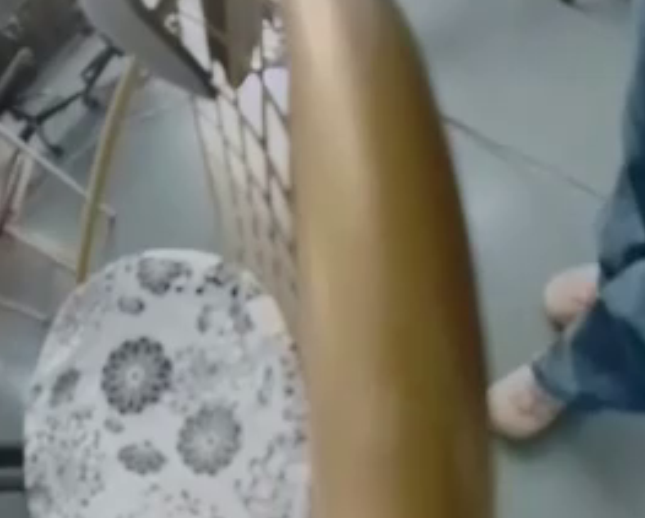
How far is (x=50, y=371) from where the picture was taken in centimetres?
39.9

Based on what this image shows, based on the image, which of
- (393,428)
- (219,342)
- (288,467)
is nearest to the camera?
(393,428)

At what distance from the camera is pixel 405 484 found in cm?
4.0

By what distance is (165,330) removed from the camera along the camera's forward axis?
0.379m

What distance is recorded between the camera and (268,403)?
11.58 inches

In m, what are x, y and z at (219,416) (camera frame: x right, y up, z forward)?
(-0.101, -0.145, 0.323)

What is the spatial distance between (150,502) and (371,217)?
15.56 inches

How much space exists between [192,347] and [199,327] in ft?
0.071

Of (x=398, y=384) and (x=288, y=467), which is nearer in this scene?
(x=398, y=384)

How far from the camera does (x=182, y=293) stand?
1.256ft

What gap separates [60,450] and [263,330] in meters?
0.312

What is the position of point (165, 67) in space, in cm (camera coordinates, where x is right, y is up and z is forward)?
(-8.5, 10.8, 19.8)

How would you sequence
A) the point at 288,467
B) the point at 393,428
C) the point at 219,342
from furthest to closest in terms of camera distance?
the point at 219,342 > the point at 288,467 > the point at 393,428

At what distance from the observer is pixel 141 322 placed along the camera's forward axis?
1.279 ft

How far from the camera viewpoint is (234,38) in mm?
208

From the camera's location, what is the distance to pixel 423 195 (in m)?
0.054

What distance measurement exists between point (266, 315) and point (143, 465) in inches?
8.38

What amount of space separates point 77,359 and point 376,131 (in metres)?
0.476

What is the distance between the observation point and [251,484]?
270mm

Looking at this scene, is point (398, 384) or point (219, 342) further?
point (219, 342)

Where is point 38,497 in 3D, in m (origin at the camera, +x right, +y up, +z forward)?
(-0.355, -0.260, 0.326)
